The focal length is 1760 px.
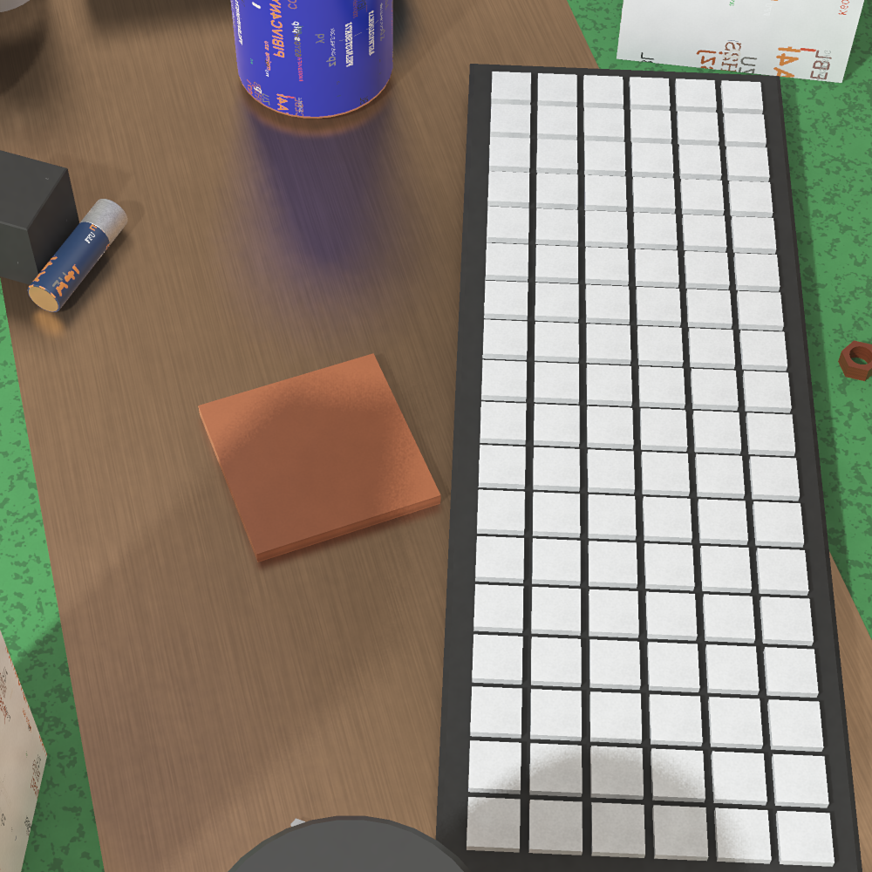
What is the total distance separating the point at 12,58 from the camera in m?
0.756

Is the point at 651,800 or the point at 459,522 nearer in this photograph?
the point at 651,800

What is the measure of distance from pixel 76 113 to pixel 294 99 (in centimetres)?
9.3

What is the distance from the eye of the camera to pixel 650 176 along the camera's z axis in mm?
701

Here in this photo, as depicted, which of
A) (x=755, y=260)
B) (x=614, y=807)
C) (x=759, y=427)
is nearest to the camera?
(x=614, y=807)

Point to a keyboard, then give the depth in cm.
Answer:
[636,491], 61.3 cm

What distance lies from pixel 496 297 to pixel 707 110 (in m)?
0.136

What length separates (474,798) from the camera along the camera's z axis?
0.542 metres

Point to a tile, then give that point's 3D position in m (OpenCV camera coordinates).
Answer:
(317, 457), at (-0.042, 0.008, 0.630)

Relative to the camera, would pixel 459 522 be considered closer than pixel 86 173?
Yes

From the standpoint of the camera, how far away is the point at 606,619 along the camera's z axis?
0.580 metres

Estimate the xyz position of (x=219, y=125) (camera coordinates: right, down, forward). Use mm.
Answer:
(-90, -129, 734)

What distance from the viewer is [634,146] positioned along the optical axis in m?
0.707

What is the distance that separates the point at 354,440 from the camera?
2.082 feet

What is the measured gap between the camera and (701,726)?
0.558 meters

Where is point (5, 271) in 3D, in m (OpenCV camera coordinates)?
(-0.166, -0.063, 0.680)

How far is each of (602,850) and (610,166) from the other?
287 millimetres

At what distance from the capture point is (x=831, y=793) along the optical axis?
1.799ft

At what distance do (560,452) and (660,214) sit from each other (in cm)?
12.2
